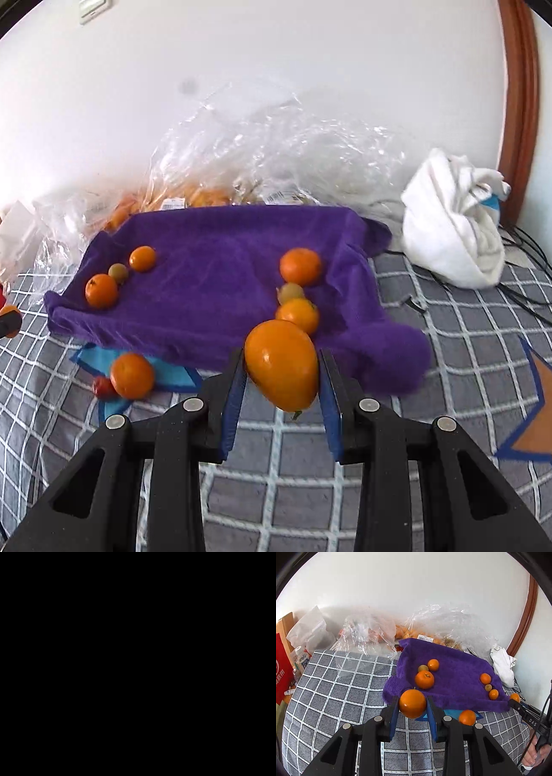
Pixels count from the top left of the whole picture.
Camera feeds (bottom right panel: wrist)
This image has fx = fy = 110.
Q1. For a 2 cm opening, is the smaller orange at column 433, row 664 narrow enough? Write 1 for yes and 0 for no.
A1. 0

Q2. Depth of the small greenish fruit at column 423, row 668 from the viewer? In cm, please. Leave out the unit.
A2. 25.3

